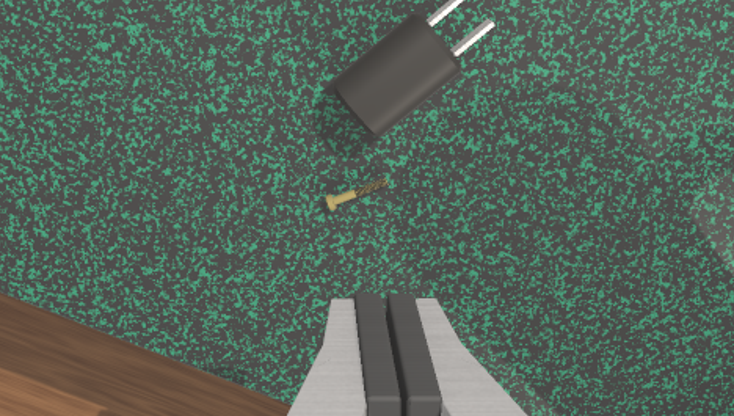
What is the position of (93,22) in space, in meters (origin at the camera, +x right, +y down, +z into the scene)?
(-0.090, -0.061, 0.232)

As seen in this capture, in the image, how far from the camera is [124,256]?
0.268m

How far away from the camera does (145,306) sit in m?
0.277

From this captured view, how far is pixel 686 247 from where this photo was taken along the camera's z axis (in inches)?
11.09

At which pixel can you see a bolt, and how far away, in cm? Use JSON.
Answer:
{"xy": [353, 193], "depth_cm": 25.9}

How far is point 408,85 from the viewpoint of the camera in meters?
0.228

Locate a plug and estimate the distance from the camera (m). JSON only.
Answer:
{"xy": [402, 69], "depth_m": 0.226}

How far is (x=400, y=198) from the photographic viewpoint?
0.266 meters

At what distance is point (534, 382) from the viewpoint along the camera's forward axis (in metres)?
0.302

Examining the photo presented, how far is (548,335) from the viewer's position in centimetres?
29.4

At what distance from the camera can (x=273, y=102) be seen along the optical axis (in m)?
0.248

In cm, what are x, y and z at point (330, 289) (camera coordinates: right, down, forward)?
(-1.4, 3.0, 27.9)
